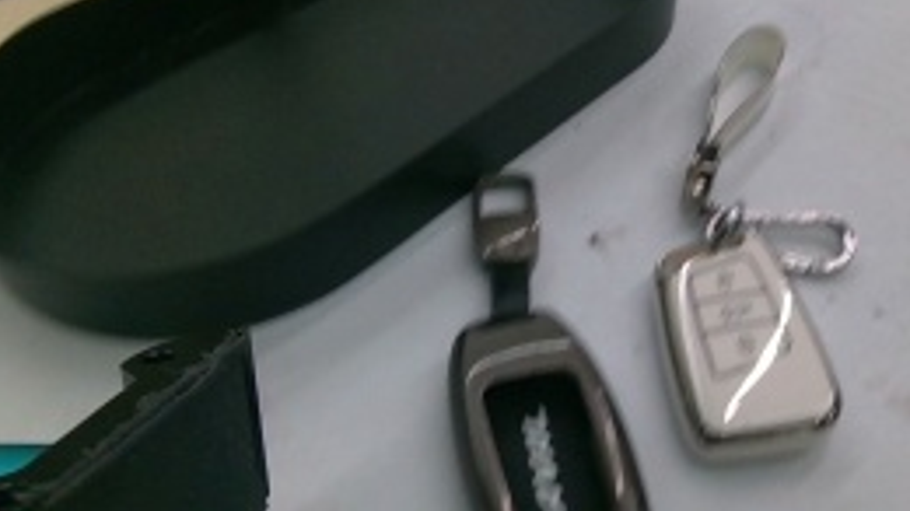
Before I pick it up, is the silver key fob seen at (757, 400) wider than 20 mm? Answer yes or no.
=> Yes
